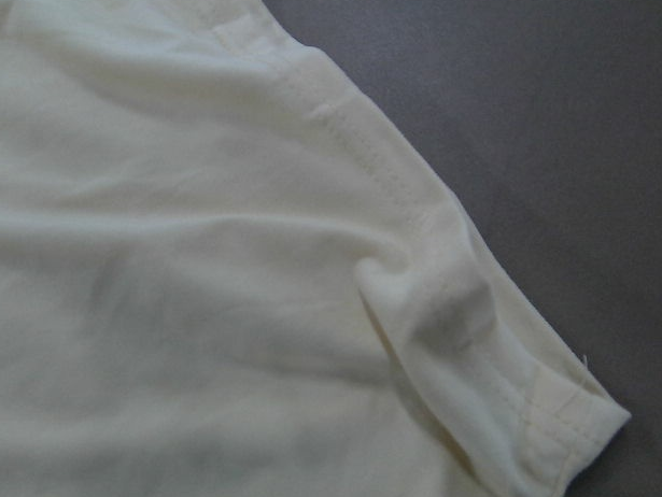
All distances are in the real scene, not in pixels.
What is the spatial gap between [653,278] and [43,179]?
9.37 inches

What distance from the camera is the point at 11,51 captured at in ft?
0.757

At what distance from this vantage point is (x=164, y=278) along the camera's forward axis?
18.6 cm

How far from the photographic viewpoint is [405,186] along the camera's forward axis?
0.187 metres

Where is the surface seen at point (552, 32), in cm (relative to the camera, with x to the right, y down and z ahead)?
(9.0, -8.8, 20.1)

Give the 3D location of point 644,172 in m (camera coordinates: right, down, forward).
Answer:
(0.114, -0.028, 0.179)

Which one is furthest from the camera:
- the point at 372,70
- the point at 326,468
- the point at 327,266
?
the point at 372,70

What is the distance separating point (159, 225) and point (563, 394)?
0.512 ft

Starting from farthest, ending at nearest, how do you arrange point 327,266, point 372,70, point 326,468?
1. point 372,70
2. point 327,266
3. point 326,468

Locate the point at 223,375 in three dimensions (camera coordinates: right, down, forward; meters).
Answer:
(-0.037, 0.044, 0.173)

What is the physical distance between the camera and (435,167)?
0.195 metres

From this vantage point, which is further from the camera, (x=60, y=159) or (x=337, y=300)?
(x=60, y=159)

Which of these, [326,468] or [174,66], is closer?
[326,468]

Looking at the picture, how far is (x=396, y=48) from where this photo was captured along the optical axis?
8.35 inches

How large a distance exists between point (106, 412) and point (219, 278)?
6.1 centimetres

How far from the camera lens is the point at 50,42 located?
227 millimetres

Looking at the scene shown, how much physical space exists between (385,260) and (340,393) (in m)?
0.049

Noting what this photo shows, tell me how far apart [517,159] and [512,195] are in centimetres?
1.5

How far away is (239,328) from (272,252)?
0.106ft

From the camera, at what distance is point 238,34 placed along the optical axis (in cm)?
22.1

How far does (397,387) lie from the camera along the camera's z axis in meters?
0.171

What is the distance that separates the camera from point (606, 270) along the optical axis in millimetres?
173

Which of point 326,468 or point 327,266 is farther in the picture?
point 327,266
